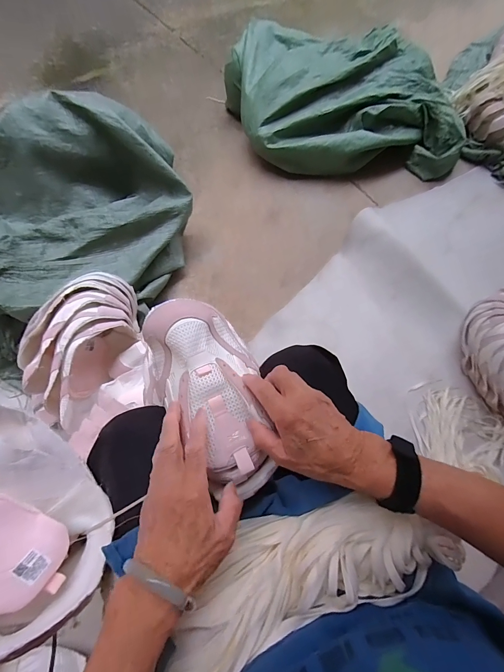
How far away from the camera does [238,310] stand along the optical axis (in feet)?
3.100

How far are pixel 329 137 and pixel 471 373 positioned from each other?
842 millimetres

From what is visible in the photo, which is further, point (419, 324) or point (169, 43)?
point (169, 43)

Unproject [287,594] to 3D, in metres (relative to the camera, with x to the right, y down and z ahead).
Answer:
(0.035, 0.255, 0.314)

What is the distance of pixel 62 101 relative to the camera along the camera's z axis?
2.562 feet

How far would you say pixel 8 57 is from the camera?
1444 mm

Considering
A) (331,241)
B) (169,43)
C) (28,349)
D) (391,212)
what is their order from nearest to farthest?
1. (28,349)
2. (331,241)
3. (391,212)
4. (169,43)

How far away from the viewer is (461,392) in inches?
34.02

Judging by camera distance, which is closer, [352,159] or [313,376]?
[313,376]

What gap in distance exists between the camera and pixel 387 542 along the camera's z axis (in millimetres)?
311

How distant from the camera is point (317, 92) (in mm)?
1083

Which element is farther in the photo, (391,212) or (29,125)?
(391,212)

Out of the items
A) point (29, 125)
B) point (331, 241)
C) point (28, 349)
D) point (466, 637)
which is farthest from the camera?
point (331, 241)

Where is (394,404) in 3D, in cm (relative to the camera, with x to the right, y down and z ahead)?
(38.5, 18.5, 86.0)

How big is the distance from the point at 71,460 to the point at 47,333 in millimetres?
299

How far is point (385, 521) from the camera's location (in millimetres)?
317

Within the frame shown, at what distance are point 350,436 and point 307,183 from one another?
106.6 cm

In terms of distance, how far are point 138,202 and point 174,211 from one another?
0.383 ft

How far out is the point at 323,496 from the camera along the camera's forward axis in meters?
0.349

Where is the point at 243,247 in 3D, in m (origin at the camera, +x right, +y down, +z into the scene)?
(-0.027, -0.275, 0.993)

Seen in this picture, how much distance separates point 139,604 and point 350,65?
1.443 metres

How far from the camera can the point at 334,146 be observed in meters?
1.051

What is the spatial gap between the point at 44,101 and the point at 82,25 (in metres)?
1.315
